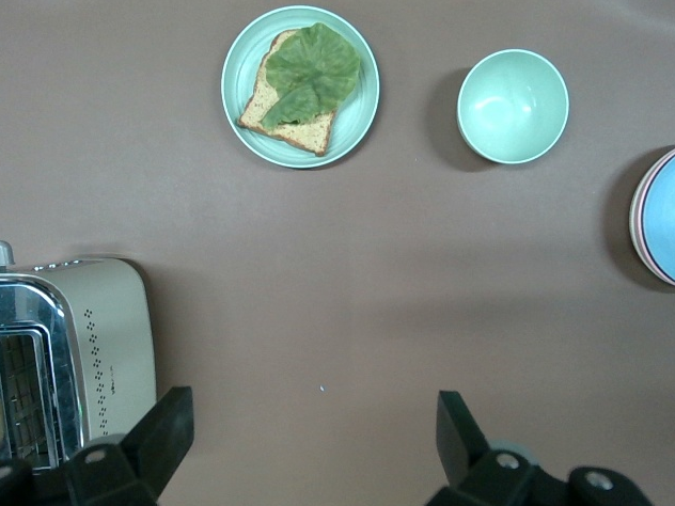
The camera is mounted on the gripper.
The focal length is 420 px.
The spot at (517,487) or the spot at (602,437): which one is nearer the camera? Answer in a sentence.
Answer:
I'd say the spot at (517,487).
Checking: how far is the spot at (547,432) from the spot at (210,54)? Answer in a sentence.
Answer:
The distance is about 0.697 metres.
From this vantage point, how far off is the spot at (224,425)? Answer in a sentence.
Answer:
I'd say 0.582 metres.
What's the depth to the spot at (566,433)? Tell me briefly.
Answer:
About 0.583 metres from the camera.
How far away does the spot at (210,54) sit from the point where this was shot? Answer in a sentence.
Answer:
That's 0.540 metres.
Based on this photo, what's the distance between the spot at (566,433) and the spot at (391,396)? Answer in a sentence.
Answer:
The distance is about 0.260 metres.
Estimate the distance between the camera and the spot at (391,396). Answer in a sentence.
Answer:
Its depth is about 0.578 metres.
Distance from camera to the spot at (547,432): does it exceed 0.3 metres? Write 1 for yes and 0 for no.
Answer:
1
